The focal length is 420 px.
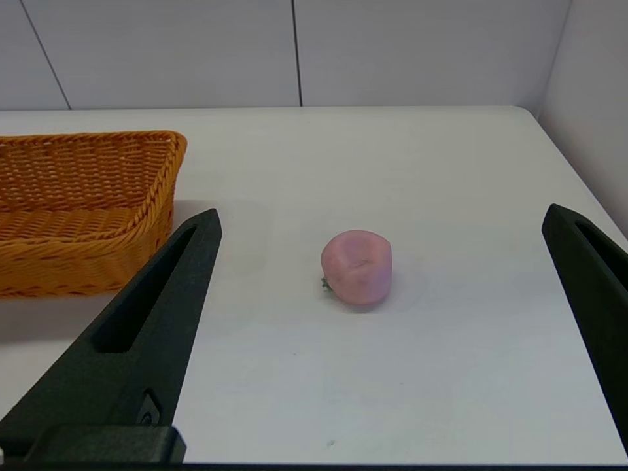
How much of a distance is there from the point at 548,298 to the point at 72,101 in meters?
0.806

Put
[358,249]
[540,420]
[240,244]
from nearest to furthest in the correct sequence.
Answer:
1. [540,420]
2. [358,249]
3. [240,244]

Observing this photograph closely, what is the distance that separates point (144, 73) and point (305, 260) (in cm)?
49.7

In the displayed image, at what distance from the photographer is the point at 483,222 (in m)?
0.441

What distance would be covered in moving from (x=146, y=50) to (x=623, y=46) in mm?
665

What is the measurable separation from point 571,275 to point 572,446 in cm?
22.3

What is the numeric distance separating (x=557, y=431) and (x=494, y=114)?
0.510 metres

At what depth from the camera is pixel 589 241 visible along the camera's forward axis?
9.9cm

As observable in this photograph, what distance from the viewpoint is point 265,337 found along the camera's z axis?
0.351 metres

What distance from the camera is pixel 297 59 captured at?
2.200ft

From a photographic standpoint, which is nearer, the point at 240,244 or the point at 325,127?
the point at 240,244

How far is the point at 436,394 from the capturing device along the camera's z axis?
11.69 inches

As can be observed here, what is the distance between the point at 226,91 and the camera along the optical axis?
719 millimetres

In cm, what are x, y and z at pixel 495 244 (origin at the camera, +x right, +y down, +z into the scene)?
(18.3, 0.9, 41.4)

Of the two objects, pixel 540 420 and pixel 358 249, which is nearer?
pixel 540 420

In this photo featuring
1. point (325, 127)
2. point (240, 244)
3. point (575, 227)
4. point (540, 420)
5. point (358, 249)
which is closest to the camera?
point (575, 227)

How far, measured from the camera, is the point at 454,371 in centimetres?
30.9

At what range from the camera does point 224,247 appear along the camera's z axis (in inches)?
17.56

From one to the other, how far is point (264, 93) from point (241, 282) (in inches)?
16.56

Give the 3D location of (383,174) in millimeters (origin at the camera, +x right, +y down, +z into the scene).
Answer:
(89, -78, 532)

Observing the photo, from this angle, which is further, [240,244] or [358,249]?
[240,244]

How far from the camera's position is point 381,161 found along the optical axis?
559 mm

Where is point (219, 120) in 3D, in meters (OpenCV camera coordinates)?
(-0.152, -0.187, 0.699)
